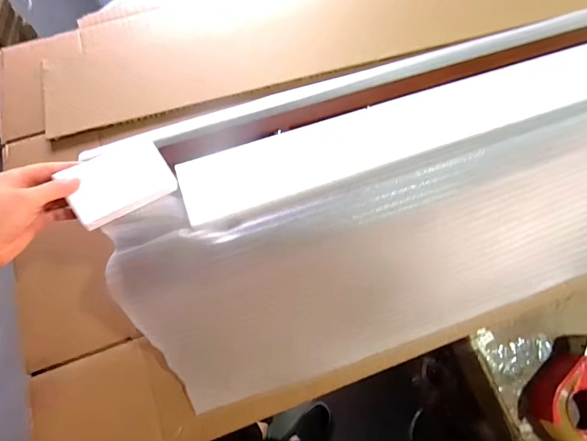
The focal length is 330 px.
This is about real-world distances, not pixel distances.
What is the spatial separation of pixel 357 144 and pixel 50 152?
616mm

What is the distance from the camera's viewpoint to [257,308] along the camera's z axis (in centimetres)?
52.0

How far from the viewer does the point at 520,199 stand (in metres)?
0.51

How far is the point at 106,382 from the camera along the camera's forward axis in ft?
1.75

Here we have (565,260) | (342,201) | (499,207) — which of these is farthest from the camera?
(565,260)

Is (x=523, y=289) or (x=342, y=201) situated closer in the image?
(x=342, y=201)

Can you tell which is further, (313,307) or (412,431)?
(412,431)

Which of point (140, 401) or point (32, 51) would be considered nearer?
point (140, 401)

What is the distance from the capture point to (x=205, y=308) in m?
0.51

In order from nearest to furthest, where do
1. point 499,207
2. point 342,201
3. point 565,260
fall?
point 342,201, point 499,207, point 565,260

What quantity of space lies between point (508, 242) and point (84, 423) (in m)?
0.72

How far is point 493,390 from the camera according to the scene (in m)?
0.58

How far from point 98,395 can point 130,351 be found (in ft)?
0.24

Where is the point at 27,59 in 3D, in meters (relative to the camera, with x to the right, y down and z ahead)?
(-0.581, -0.353, 0.756)

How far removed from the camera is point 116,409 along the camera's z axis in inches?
20.73

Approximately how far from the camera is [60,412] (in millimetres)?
515

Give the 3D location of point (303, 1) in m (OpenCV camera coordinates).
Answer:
(0.032, -0.639, 0.975)

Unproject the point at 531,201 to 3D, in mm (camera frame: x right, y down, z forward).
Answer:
(376, -30, 513)

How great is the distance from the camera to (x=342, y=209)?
1.515ft

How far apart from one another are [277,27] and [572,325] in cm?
105.7

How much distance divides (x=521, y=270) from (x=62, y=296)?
78.4 centimetres

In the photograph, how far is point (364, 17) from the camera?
0.99 metres

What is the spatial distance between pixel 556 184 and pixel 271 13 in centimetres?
88.5
